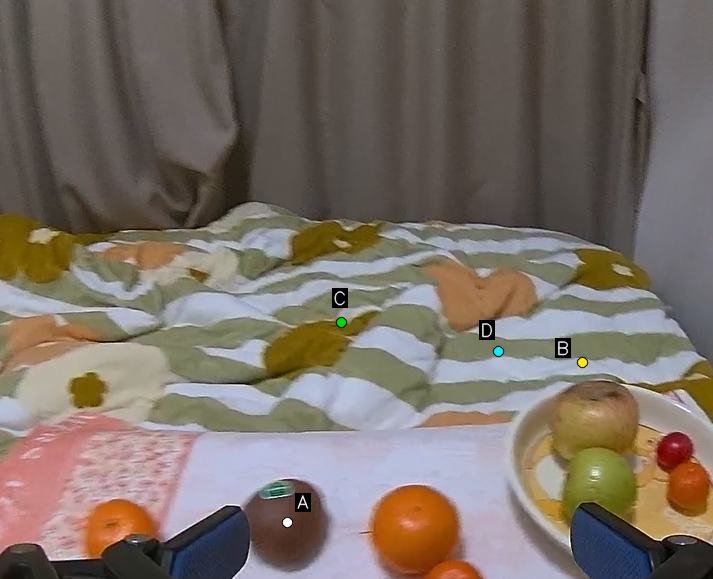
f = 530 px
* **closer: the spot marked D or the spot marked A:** The spot marked A.
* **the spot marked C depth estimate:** 94.2 centimetres.
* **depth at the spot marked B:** 81.7 centimetres.
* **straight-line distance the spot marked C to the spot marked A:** 63.4 centimetres.
